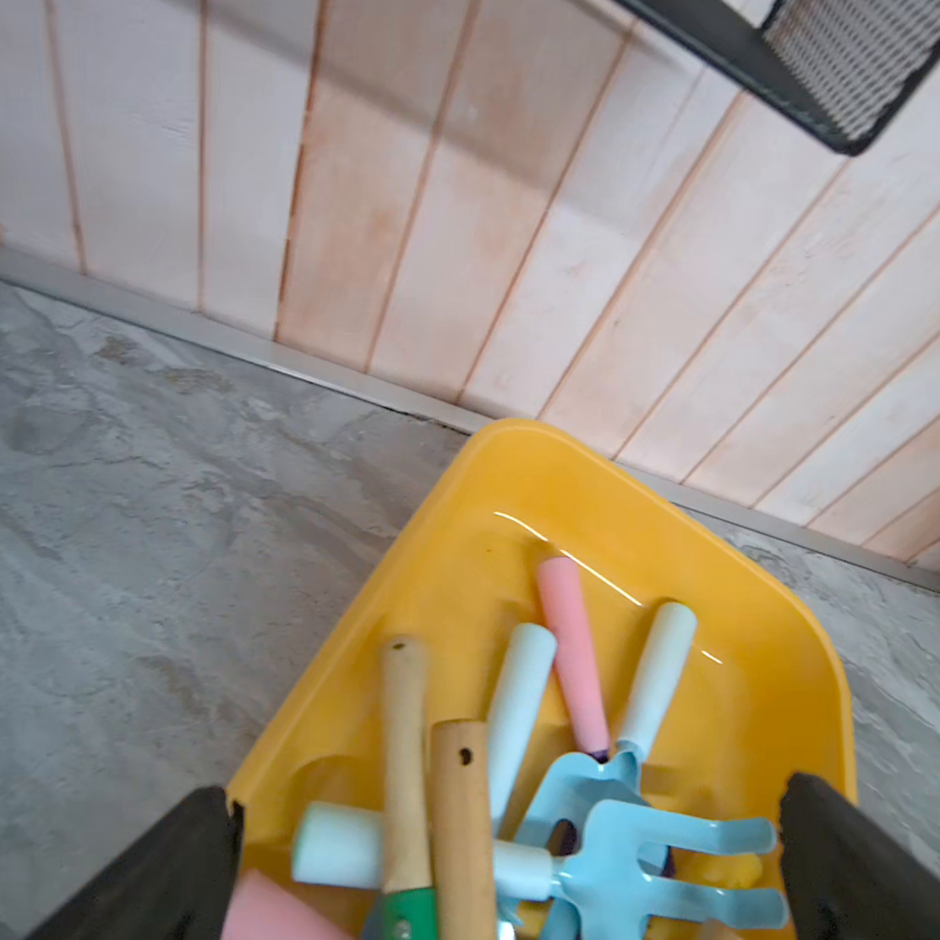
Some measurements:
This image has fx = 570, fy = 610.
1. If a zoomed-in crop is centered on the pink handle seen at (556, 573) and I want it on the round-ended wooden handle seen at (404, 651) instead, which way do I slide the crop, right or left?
left
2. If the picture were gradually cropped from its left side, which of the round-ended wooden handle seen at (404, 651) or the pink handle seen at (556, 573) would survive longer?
the pink handle
